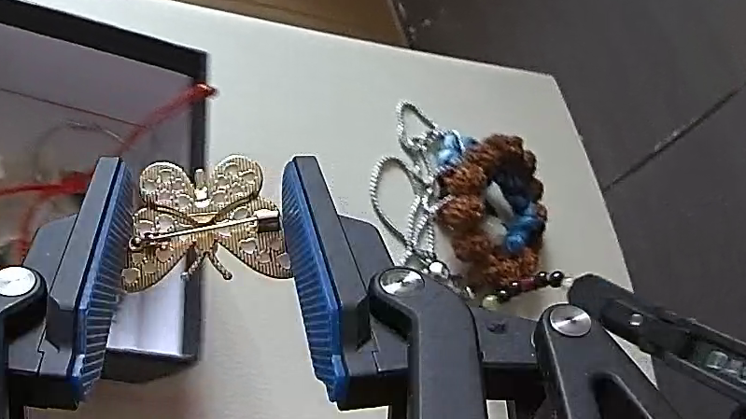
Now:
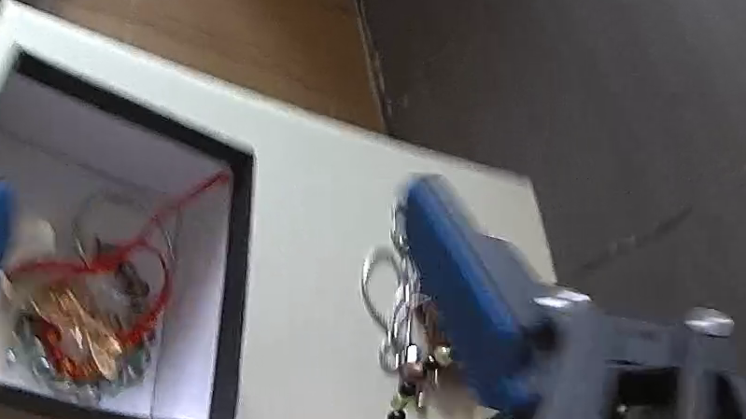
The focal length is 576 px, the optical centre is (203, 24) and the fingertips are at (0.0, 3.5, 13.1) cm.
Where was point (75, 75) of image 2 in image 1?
[5, 0]
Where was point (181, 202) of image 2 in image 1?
[151, 126]
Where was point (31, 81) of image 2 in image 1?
out of view
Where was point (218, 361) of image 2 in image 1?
[186, 289]
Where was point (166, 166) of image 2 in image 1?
[130, 91]
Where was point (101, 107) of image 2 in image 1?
[39, 31]
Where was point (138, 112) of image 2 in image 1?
[78, 29]
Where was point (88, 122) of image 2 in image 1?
[39, 54]
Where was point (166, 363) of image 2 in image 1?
[150, 298]
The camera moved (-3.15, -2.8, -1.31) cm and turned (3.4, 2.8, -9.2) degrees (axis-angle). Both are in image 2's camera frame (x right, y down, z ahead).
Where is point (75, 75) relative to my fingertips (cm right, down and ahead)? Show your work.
In image 1: (5, 0)
Lens distortion: small
With the camera's turn undone = (5, 0) rotated by (-3.4, -2.8, 9.2) degrees = (-23, 0)
Parallax in x = -23 - 75 = -98 px
Pixels from centre = -23 - 203 = -226 px
Depth = (focal length * move right - pixels from centre * move ahead) / parallax = (576 * (-3.15) - (-226) * (-1.31)) / (-98) = (-1814.4 - 296.06) / (-98) = -2110.46 / (-98) = 21.5 cm
Right of the camera = (x - centre x) * depth / focal length = (75 - 203) * 21.5 / 576 = -4.8 cm
Down from the camera = (y - centre y) * depth / focal length = (75 - 24) * 21.5 / 576 = 1.9 cm
From the fingertips = (right, down, depth) - fingertips = (-4.8, 1.9, 21.5) - (0.0, 3.5, 13.1) = (-4.8, -1.6, 8.4) cm
Between the fingers? no
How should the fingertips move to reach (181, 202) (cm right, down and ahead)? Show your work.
In image 1: (151, 126)
Lens distortion: small
With the camera's turn undone = (151, 126) rotated by (-3.4, -2.8, 9.2) degrees = (103, 150)
Parallax in x = 103 - 181 = -78 px
Pixels from centre = 103 - 203 = -100 px
Depth = (focal length * move right - pixels from centre * move ahead) / parallax = (576 * (-3.15) - (-100) * (-1.31)) / (-78) = (-1814.4 - 131) / (-78) = -1945.4 / (-78) = 24.9 cm
Right of the camera: about -1.0 cm
Down from the camera: about 8.0 cm
From the fingertips = (right, down, depth) - fingertips = (-1.0, 8.0, 24.9) - (0.0, 3.5, 13.1) = (-1.0, 4.5, 11.8) cm
Between the fingers? no
